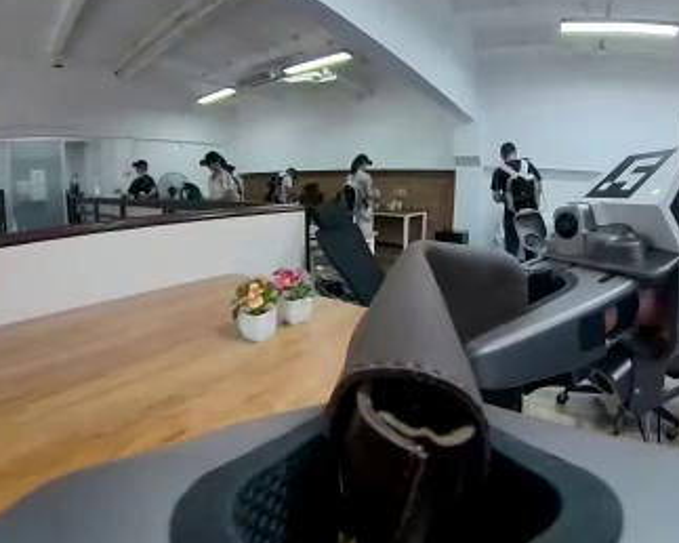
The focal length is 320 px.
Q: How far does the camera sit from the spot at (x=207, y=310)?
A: 36.7 inches.
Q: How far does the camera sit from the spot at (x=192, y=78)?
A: 218.5 inches.
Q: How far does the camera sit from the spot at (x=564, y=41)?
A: 106.9 inches.
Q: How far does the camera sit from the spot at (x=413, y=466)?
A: 2.7 inches.
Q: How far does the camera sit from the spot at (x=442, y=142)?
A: 174.9 inches.
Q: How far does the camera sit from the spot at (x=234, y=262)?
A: 53.9 inches.
